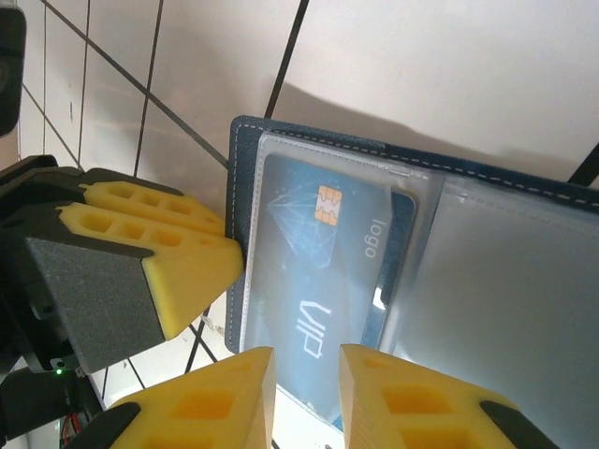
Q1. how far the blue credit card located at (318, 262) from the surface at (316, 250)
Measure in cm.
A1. 0.4

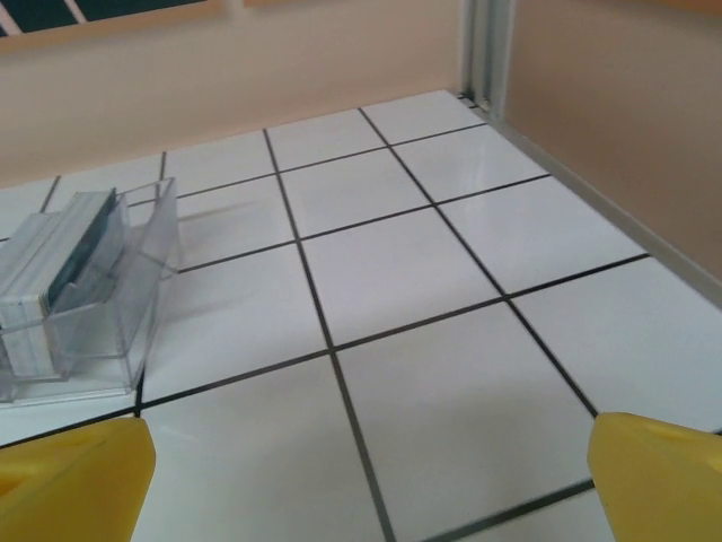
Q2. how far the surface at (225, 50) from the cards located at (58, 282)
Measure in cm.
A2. 31.2

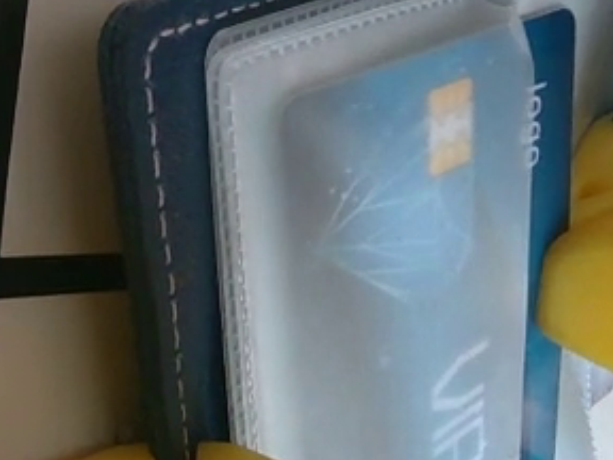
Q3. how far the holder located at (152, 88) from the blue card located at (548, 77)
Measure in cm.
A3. 7.2

